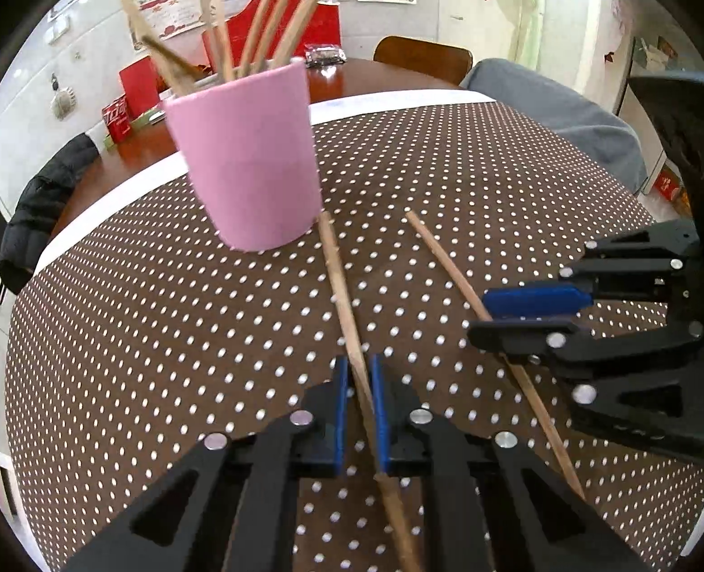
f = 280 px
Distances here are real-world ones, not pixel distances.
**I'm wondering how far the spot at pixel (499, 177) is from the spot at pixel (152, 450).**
341 millimeters

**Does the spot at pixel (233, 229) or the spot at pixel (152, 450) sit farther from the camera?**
The spot at pixel (233, 229)

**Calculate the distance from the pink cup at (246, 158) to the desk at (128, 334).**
142 millimeters

